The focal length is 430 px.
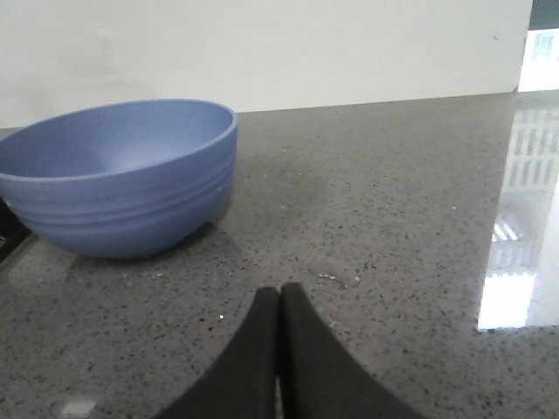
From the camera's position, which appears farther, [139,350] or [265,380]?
[139,350]

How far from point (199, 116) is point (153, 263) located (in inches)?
4.66

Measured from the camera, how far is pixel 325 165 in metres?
0.39

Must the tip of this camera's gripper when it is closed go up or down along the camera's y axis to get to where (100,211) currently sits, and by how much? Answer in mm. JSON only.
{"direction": "up", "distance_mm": 26}

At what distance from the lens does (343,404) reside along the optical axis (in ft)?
0.21

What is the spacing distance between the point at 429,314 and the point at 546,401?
58 millimetres

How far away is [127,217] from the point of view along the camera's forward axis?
0.22m

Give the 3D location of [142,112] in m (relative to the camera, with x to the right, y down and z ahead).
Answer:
(-0.109, -0.069, 0.335)

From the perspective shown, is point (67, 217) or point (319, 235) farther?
point (319, 235)

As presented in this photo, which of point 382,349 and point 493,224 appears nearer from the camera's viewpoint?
point 382,349

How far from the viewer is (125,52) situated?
1.748ft

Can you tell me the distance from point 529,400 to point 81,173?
0.30 metres

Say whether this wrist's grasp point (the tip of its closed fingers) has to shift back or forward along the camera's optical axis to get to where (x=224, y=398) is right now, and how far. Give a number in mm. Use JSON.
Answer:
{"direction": "back", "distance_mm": 51}

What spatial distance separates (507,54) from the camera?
1.788 ft

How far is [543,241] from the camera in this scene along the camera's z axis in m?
0.26

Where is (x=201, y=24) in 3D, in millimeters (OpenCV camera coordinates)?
(-99, -213, 521)

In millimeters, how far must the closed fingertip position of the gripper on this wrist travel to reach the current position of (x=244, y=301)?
114

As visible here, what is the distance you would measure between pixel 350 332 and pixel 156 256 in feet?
0.44

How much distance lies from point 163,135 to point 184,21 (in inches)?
9.65

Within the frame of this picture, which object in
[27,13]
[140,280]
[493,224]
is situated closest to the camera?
[140,280]

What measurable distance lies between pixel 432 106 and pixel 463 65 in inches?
3.34

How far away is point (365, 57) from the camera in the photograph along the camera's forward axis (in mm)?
543

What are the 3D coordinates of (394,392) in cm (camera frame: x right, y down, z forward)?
(4.5, 7.7, 17.2)

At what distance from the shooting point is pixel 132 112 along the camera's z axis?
334mm

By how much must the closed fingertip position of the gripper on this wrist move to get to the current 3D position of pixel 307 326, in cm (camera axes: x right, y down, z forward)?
(0.5, -0.5, -2.8)

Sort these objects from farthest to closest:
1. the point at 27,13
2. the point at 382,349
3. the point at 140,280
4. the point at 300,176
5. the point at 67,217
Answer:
the point at 27,13 > the point at 300,176 > the point at 140,280 > the point at 67,217 > the point at 382,349

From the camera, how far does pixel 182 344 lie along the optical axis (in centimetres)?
20.3
